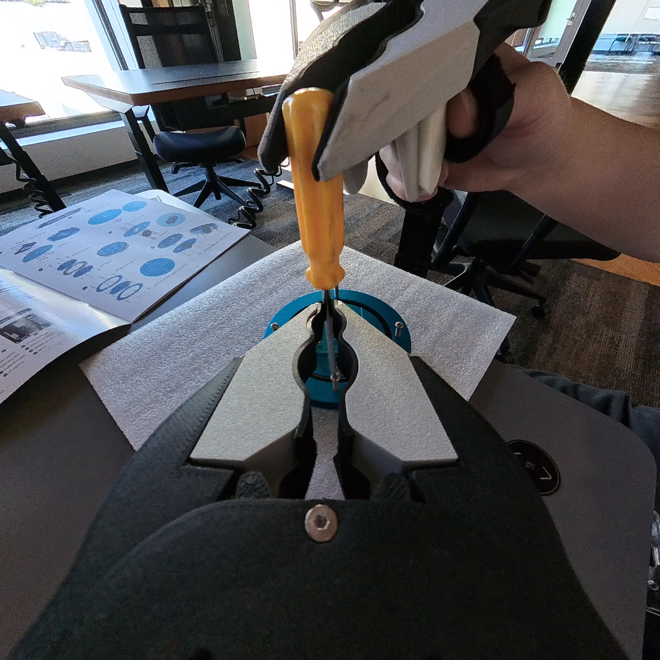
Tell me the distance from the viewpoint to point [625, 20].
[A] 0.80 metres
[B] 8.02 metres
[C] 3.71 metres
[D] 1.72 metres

C

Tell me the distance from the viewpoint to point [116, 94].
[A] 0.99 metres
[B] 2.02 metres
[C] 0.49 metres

A

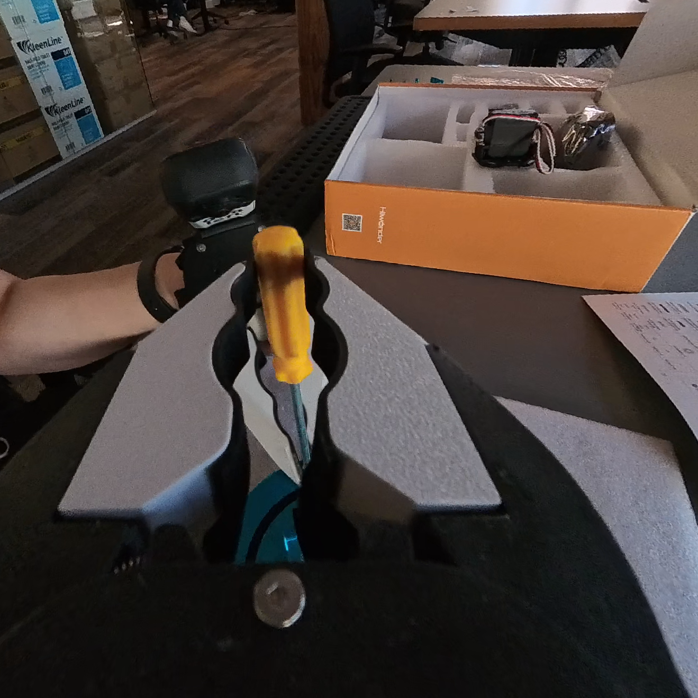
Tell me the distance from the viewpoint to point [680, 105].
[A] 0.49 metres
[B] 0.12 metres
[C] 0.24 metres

A

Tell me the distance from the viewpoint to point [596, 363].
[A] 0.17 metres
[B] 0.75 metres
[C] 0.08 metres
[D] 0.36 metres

D

